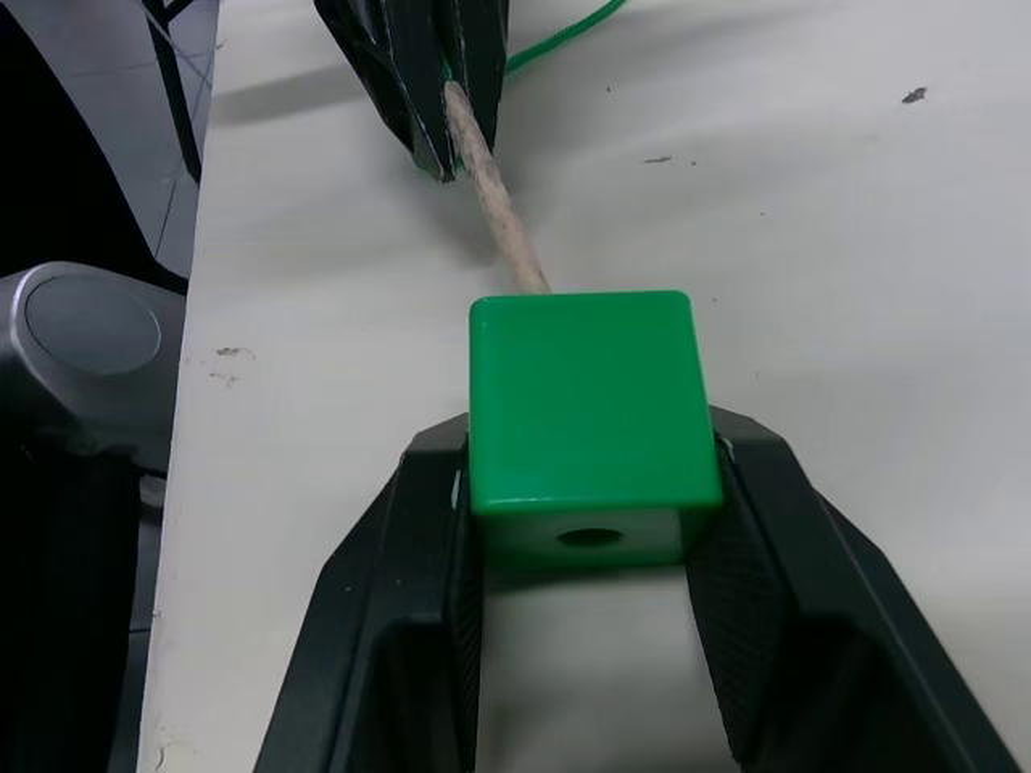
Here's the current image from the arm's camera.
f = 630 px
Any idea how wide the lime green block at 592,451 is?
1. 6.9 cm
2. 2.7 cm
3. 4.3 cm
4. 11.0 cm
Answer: 2
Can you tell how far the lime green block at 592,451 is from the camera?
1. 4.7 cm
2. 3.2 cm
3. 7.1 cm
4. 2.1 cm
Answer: 3
